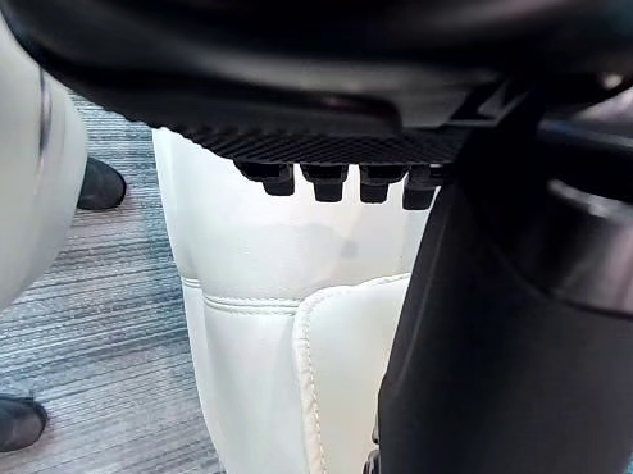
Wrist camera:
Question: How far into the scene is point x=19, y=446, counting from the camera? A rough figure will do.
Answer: That's 50 centimeters.

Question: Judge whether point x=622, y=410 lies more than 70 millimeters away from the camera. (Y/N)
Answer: N.

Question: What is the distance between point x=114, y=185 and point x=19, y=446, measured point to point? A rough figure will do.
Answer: They're about 34 centimeters apart.

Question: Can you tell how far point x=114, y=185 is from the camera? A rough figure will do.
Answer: 51 centimeters.

